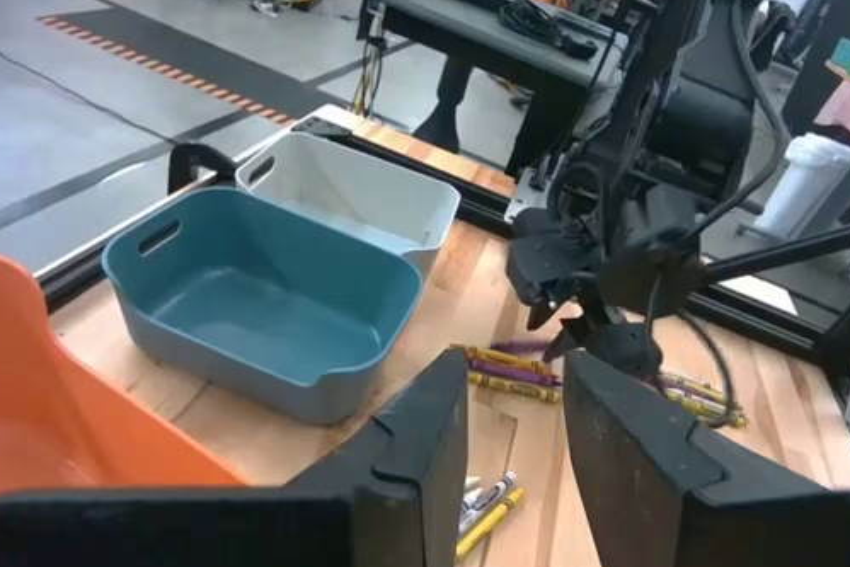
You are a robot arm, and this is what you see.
**How far does the teal bin at (268, 303) lie from the point of view of this shot in meters? Answer in JSON.**
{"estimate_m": 0.478}

